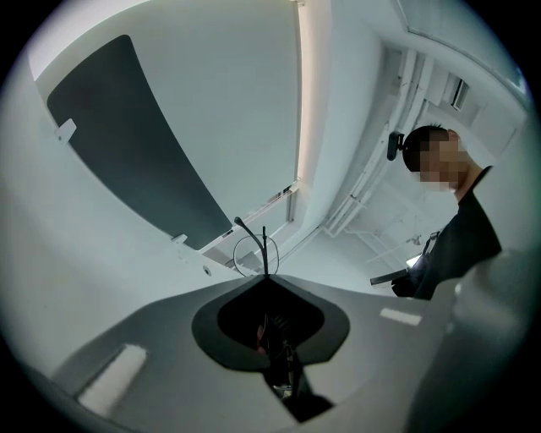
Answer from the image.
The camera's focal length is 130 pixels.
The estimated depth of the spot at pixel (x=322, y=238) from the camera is 2685 millimeters.
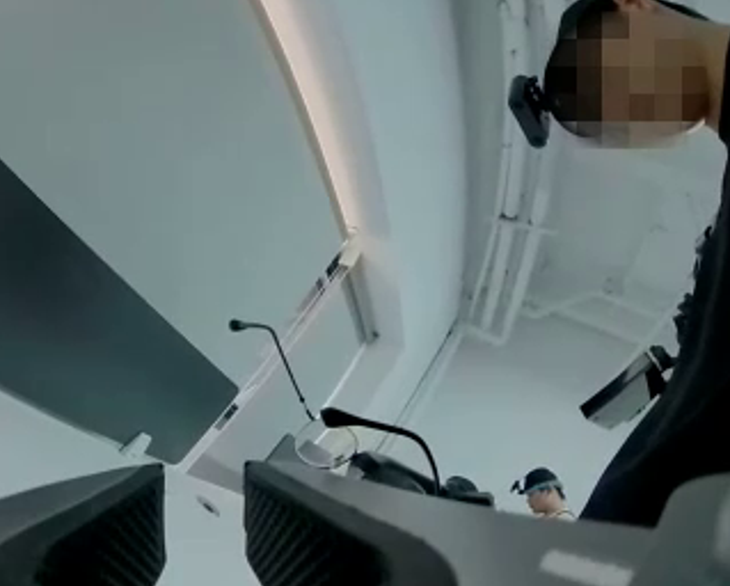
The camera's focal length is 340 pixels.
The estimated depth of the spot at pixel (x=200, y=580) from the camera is 353 millimeters.
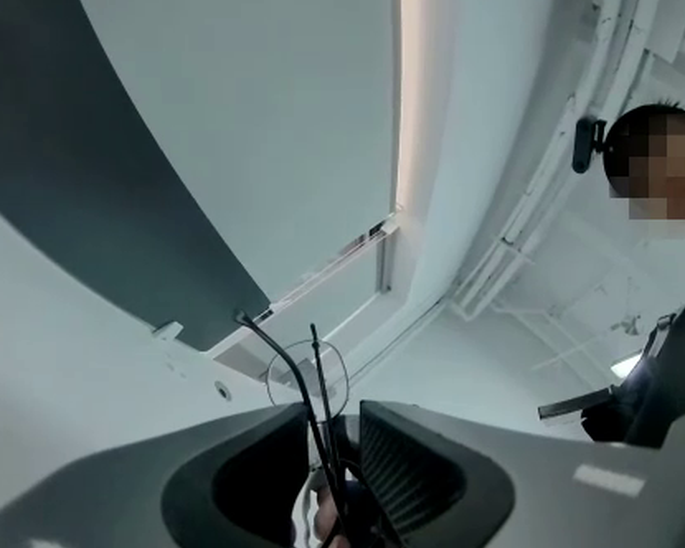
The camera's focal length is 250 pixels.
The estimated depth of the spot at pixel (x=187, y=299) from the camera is 490 millimeters.
